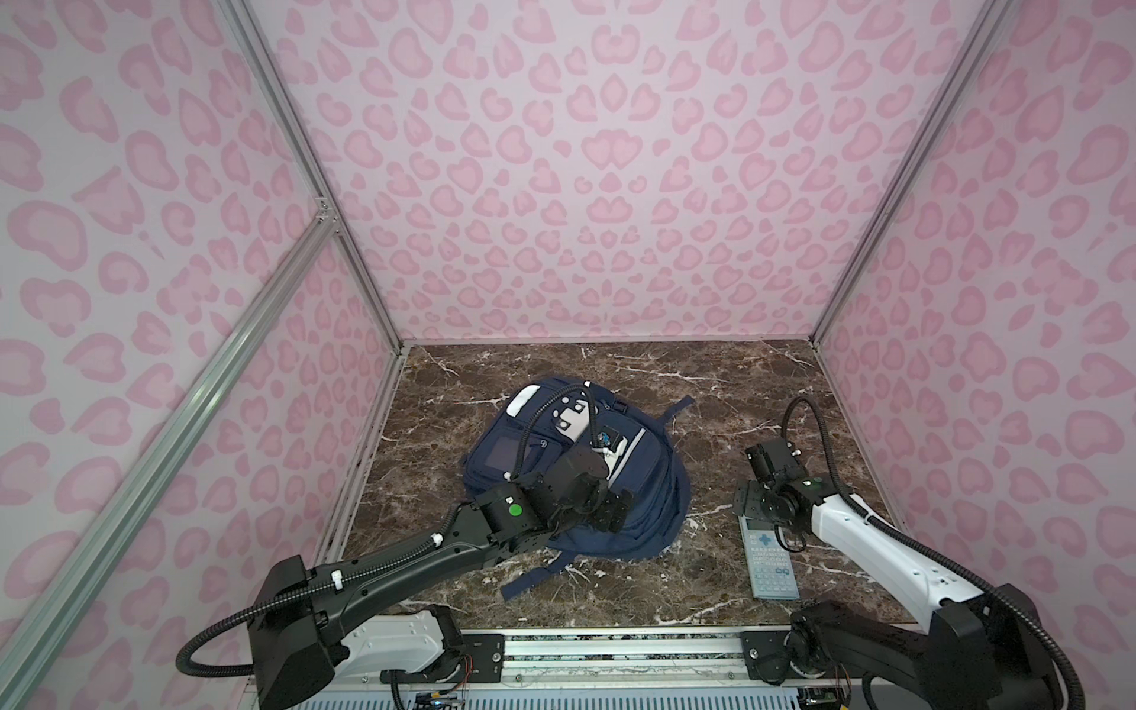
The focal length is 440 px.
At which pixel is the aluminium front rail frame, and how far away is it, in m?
(570, 664), 0.749 m
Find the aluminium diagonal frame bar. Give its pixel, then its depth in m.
(238, 327), 0.710 m
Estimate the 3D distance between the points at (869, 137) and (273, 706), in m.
1.243
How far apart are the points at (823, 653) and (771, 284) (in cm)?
82.3
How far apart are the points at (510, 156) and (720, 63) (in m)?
0.423
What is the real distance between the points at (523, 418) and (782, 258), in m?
0.734
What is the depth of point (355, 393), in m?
1.091
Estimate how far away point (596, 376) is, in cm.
115.6
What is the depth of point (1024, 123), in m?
0.691
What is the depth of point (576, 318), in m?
1.214
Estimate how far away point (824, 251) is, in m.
1.063
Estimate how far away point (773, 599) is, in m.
0.811
